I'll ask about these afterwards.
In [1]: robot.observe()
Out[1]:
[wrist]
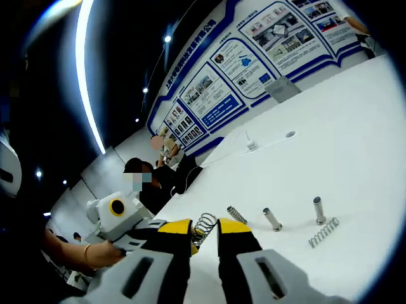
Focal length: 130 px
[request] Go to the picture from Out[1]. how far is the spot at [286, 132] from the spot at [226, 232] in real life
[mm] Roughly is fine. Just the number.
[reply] 490
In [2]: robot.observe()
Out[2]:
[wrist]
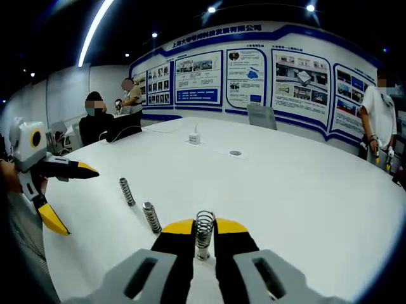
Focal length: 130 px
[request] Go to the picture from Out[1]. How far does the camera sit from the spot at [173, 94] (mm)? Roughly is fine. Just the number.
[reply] 2965
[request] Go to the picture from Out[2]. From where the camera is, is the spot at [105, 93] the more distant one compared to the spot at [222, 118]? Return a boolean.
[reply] True
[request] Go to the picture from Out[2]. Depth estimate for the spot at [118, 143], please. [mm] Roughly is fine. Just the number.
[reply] 543
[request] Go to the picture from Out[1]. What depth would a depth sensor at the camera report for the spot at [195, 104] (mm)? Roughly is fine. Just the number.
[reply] 2821
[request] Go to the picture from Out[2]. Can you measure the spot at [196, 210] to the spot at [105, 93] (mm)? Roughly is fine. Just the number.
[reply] 4899
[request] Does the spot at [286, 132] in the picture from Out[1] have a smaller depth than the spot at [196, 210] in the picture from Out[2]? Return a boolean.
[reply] False
